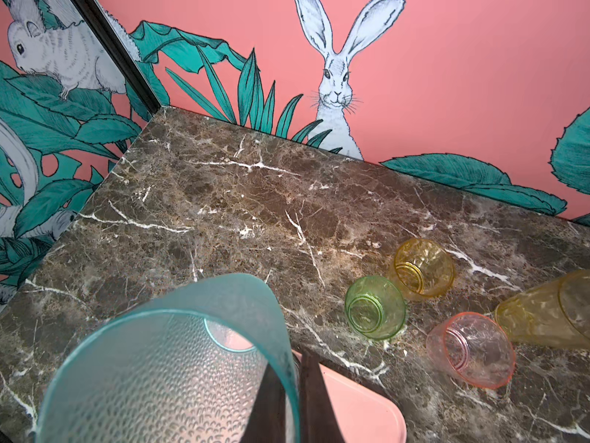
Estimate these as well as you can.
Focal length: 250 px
Input: Pixel x=565, y=57 — depth? Measure in metres. Just the number.
Output: 0.317
Input: Pixel x=443, y=177 — depth? Measure in metres. Just the number.
Output: 0.529
Input: Pixel x=571, y=238 — depth? Measure in metres. Just the number.
Output: 0.457
Input: Pixel x=58, y=284 — depth? Measure in metres. Just the number.
Output: 0.504
Input: Pixel x=107, y=223 — depth? Measure in metres. Just the number.
Output: 0.556
Input: Pixel x=450, y=237 — depth? Measure in metres. Just the number.
Output: 0.476
Input: I want to know how far pixel x=379, y=159 is from the camera. Measure in metres. Just the number.
Output: 0.561
